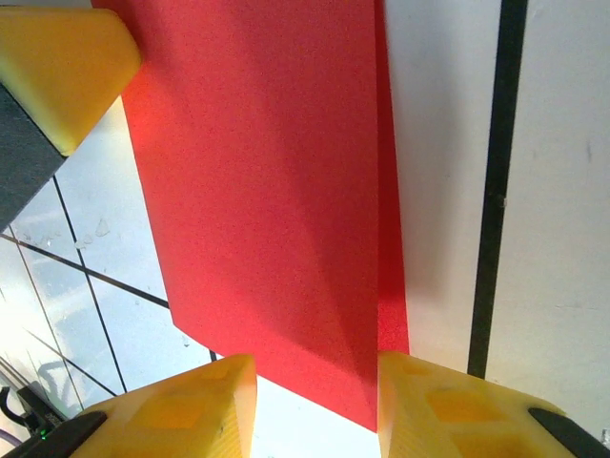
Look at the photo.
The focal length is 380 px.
Q: Determine if the red sheet near (265, 159) is positioned left of the end effector.
A: yes
Q: Tell me how much farther the gripper must advance to line up with the red sheet near (265, 159).
A: 3.1 cm
